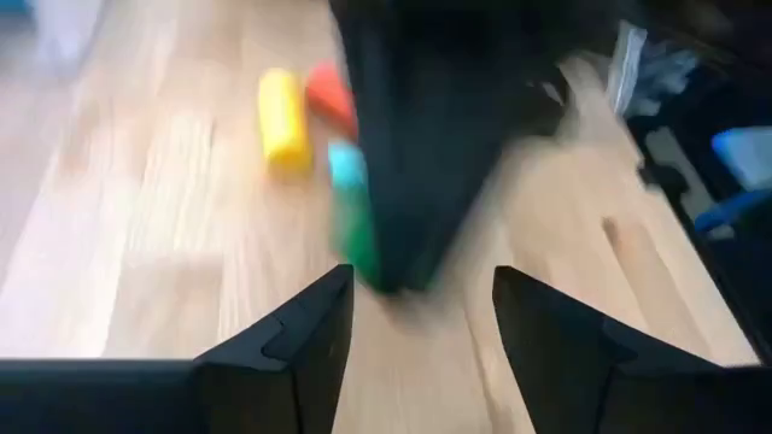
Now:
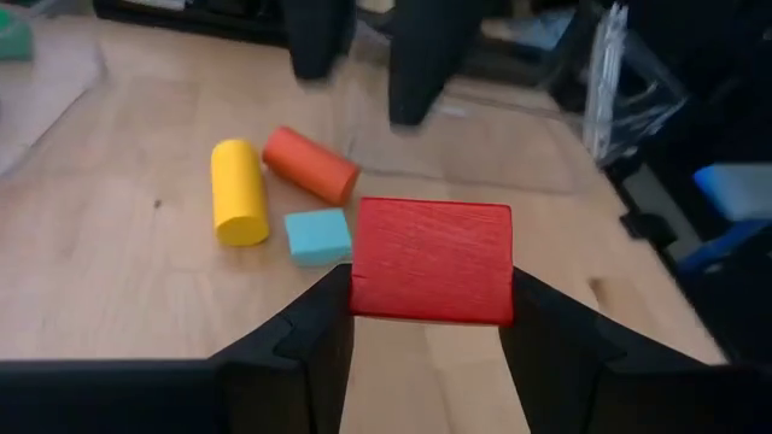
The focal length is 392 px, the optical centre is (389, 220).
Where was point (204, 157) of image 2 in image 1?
[250, 91]
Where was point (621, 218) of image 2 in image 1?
[638, 170]
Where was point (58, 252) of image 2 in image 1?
[133, 168]
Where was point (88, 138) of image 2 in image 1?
[147, 69]
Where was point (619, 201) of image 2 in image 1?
[635, 151]
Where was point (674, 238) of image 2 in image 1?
[687, 187]
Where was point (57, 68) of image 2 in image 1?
out of view
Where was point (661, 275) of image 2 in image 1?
[669, 222]
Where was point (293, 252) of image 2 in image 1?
[335, 178]
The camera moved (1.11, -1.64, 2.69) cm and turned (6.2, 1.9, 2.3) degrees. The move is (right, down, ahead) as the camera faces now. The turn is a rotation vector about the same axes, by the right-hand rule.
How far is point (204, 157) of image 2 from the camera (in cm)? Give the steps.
Same point in image 1: (250, 91)
Lens distortion: small
With the camera's turn undone = (250, 91) rotated by (-6.2, -1.9, -2.3) degrees = (235, 141)
Disparity in x = 235 - 204 = 31 px
Pixels from centre = 235 - 389 = -154 px
Depth = (focal length * move right - pixels from centre * move ahead) / disparity = (392 * 1.11 - (-154) * 2.69) / 31 = (435.12 - (-414.26)) / 31 = 849.38 / 31 = 27.4 cm
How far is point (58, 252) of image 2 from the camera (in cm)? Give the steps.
Same point in image 1: (133, 168)
Lens distortion: small
With the camera's turn undone = (133, 168) rotated by (-6.2, -1.9, -2.3) degrees = (115, 221)
Disparity in x = 115 - 58 = 57 px
Pixels from centre = 115 - 389 = -274 px
Depth = (focal length * move right - pixels from centre * move ahead) / disparity = (392 * 1.11 - (-274) * 2.69) / 57 = (435.12 - (-737.06)) / 57 = 1172.18 / 57 = 20.6 cm
